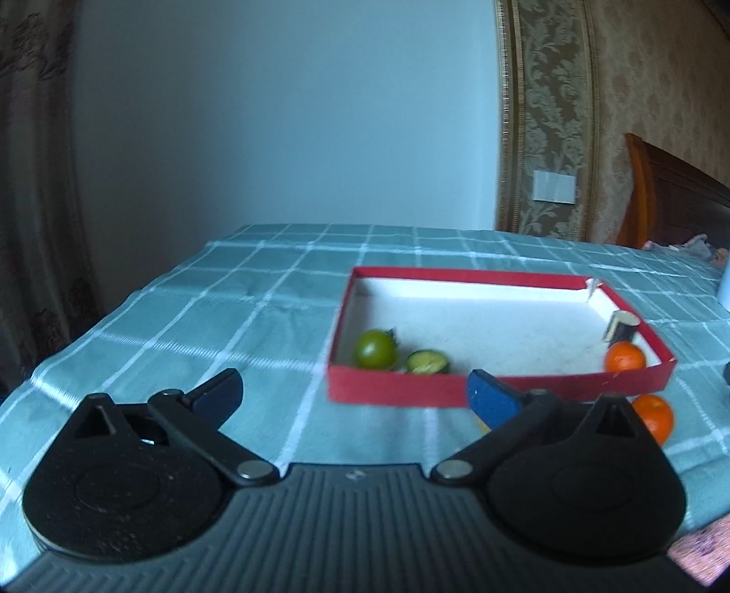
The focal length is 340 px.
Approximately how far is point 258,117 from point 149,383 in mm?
732

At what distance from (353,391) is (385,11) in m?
0.92

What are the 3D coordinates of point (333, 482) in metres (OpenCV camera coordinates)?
(-0.004, 0.036, 0.057)

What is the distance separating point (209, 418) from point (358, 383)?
129 millimetres

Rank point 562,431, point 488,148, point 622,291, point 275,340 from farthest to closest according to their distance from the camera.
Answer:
point 488,148 > point 622,291 > point 275,340 > point 562,431

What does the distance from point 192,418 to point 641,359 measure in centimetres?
30.8

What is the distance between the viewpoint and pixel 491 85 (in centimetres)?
75.3

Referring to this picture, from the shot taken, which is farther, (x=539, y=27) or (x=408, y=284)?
(x=539, y=27)

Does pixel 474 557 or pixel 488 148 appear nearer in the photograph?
pixel 474 557

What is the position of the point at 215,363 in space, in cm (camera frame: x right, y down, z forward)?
(-12.0, 6.3, 27.2)

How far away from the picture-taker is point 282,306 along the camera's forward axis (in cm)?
36.9

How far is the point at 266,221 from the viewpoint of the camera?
2.831 feet

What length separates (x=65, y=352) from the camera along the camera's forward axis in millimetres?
263

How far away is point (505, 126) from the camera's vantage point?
2.481ft

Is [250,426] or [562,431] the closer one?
[562,431]

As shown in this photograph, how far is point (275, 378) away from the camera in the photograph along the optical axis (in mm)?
259

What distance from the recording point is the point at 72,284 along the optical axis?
2.492ft

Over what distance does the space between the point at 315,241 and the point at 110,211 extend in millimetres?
664

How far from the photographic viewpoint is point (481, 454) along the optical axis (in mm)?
65

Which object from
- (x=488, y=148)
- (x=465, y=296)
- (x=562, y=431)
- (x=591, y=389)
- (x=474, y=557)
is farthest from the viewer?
(x=488, y=148)

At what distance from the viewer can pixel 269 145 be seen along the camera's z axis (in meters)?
0.79

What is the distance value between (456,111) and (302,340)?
2.600ft

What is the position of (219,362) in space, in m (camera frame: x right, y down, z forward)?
(-0.118, 0.063, 0.274)
